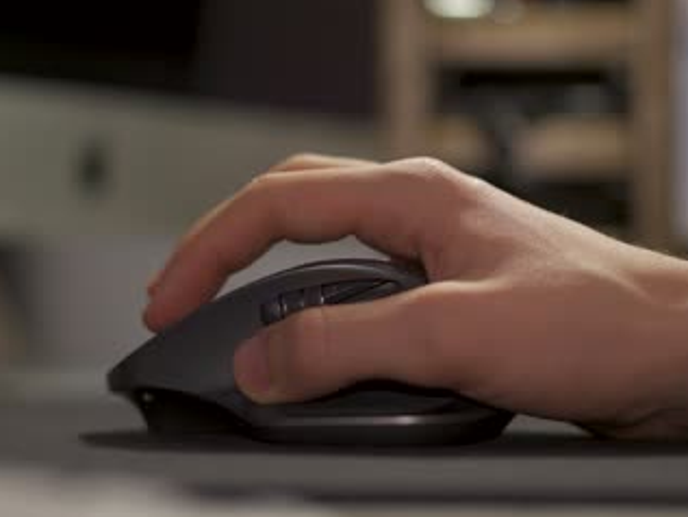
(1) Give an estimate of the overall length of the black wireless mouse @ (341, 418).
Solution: about 12.3 cm
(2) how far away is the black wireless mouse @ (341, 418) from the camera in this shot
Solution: about 75.5 cm
